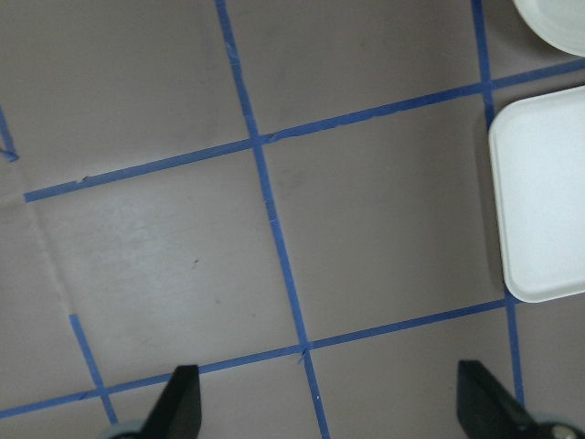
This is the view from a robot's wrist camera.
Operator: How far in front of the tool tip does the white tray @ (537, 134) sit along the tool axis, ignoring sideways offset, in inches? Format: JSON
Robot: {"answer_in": 11.4}
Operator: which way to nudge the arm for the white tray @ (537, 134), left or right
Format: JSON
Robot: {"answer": "right"}
